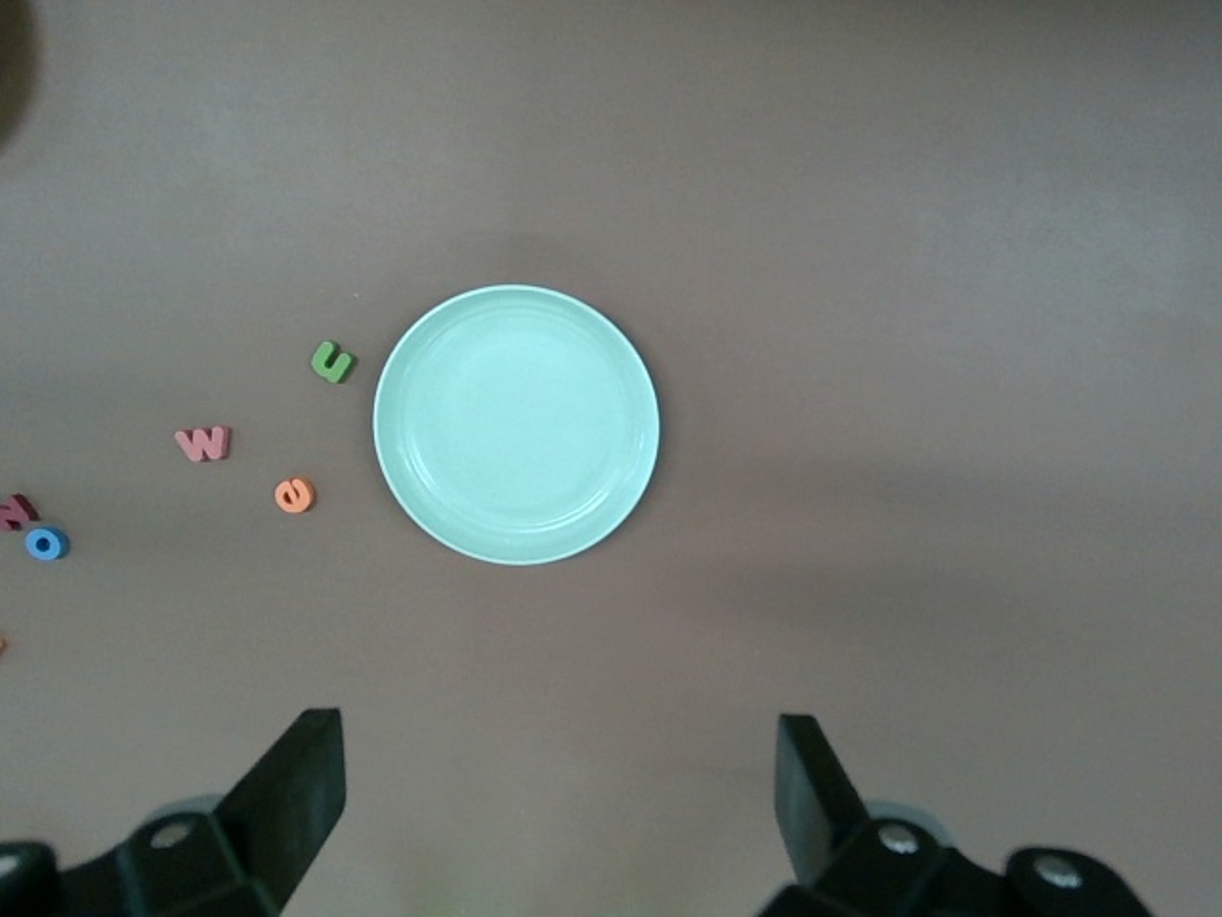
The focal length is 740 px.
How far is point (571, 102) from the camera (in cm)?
49.3
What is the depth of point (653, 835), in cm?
62.1
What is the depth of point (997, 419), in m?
0.544
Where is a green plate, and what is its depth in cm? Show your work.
Location: (518, 423)
Edge pixels: (373, 425), (659, 425)
Span in pixels = 659 - 373 = 286 px
Physical span ≈ 19.9 cm
Distance = focal length × physical span / span in pixels = 740 × 19.9 / 286 = 51.5 cm
